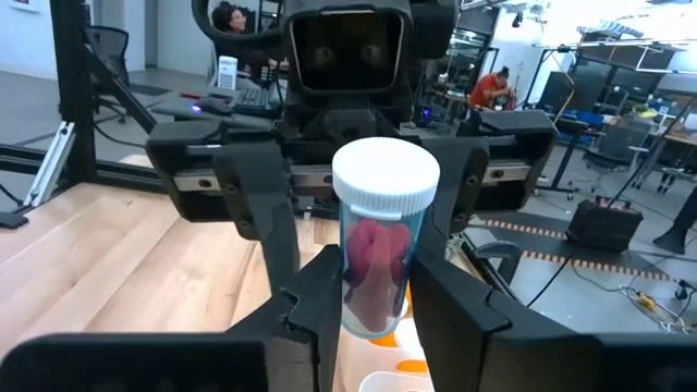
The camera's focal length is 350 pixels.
Does the surface at (411, 193) lie farther from the camera than the surface at (228, 247)? No.
Does the surface at (596, 291) lie farther from the camera than the surface at (95, 83)? Yes.
Does the surface at (388, 191) lie farther from the camera than the surface at (80, 154)? No.
What distance is the surface at (84, 103) from the camera at? Tell me briefly. 58.7 cm, roughly.
Please estimate how far the surface at (388, 191) lies from the surface at (80, 154). Tell me briefly. It's about 71.7 cm.
need distance the surface at (596, 291) to the surface at (95, 83)
Tell me briefly. Around 287.6 cm, point to point.
